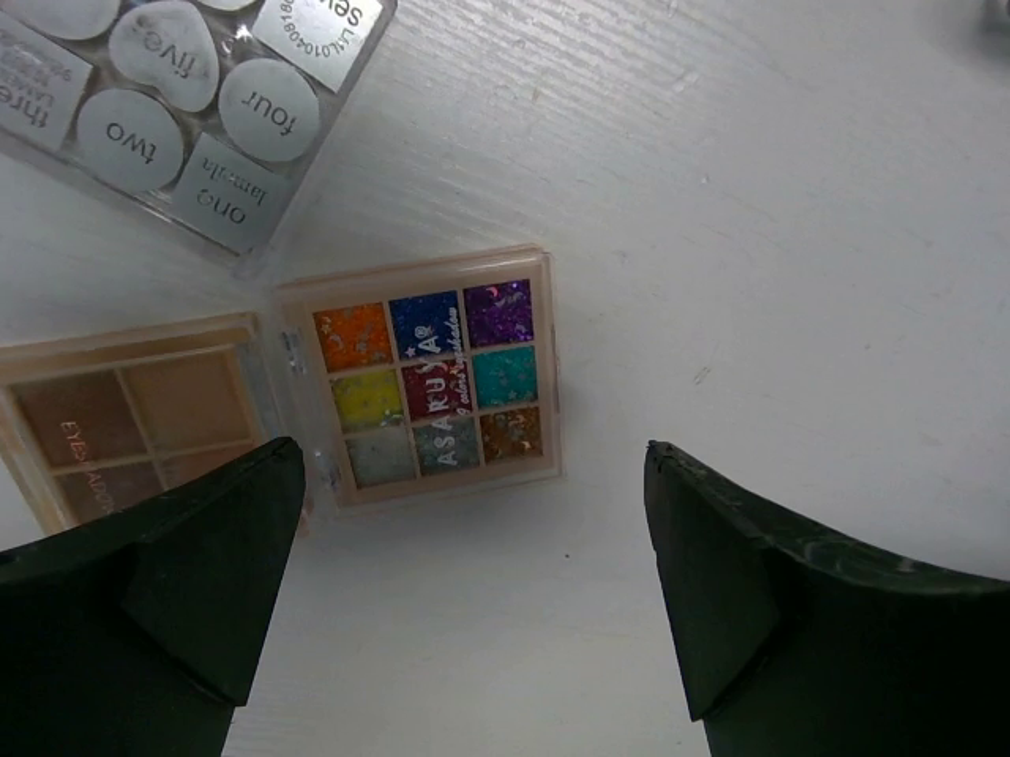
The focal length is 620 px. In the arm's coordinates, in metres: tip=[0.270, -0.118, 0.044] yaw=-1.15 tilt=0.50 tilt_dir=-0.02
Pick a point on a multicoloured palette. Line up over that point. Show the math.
Multicoloured palette: at (431, 384)
Where the gripper would land: (452, 402)
Offset right in the image ≈ -0.007 m
Offset up in the image ≈ 0.007 m
Image right, in the arm's axes = (cos(yaw), sin(yaw)) = (cos(-1.15), sin(-1.15)) = (0.408, -0.913)
Image up, in the arm's axes = (-sin(yaw), cos(yaw)) = (0.913, 0.408)
Move = offset right × image right + offset up × image up = -0.007 × (0.408, -0.913) + 0.007 × (0.913, 0.408) = (0.004, 0.009) m
Target = tip + move = (0.270, -0.118) + (0.004, 0.009) = (0.274, -0.109) m
Distance to move = √(0.004² + 0.009²) = 0.010 m
Already lined up (within 0.02 m)? 0.010 < 0.02, so yes
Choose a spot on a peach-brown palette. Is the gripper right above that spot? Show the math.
Peach-brown palette: at (134, 418)
Where the gripper would land: (452, 402)
Offset right in the image ≈ -0.083 m
Offset up in the image ≈ 0.004 m
Image right, in the arm's axes = (cos(yaw), sin(yaw)) = (cos(-1.15), sin(-1.15)) = (0.408, -0.913)
Image up, in the arm's axes = (-sin(yaw), cos(yaw)) = (0.913, 0.408)
Move = offset right × image right + offset up × image up = -0.083 × (0.408, -0.913) + 0.004 × (0.913, 0.408) = (-0.030, 0.077) m
Target = tip + move = (0.270, -0.118) + (-0.030, 0.077) = (0.240, -0.041) m
Distance to move = √((-0.030)² + 0.077²) = 0.083 m
Lined up (within 0.02 m)? 0.083 ≥ 0.02, so no
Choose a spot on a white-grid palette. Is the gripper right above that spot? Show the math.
White-grid palette: at (190, 93)
Where the gripper would land: (452, 402)
Offset right in the image ≈ -0.053 m
Offset up in the image ≈ 0.080 m
Image right, in the arm's axes = (cos(yaw), sin(yaw)) = (cos(-1.15), sin(-1.15)) = (0.408, -0.913)
Image up, in the arm's axes = (-sin(yaw), cos(yaw)) = (0.913, 0.408)
Move = offset right × image right + offset up × image up = -0.053 × (0.408, -0.913) + 0.080 × (0.913, 0.408) = (0.051, 0.081) m
Target = tip + move = (0.270, -0.118) + (0.051, 0.081) = (0.321, -0.037) m
Distance to move = √(0.051² + 0.081²) = 0.096 m
Lined up (within 0.02 m)? 0.096 ≥ 0.02, so no
